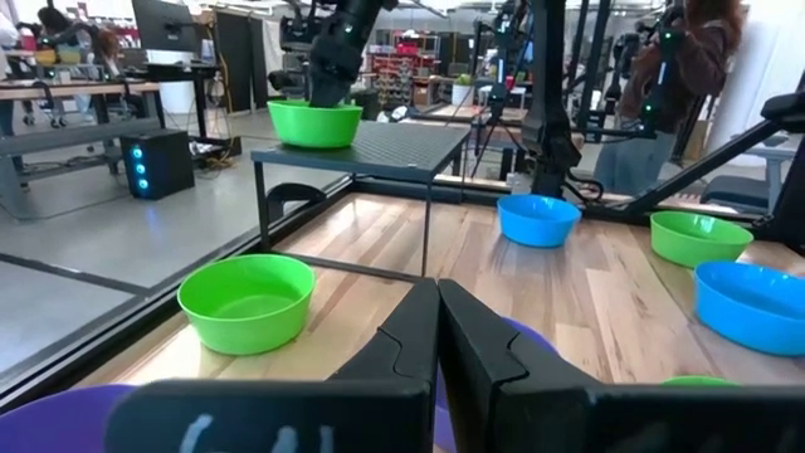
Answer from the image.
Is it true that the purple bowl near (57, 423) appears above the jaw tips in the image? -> no
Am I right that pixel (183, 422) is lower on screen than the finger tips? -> yes
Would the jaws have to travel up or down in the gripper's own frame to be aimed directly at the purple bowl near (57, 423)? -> down
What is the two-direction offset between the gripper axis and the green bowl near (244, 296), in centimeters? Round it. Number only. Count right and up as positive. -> -18, -15
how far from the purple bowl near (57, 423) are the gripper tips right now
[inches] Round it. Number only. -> 11
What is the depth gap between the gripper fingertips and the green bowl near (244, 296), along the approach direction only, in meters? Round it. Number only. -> 0.27
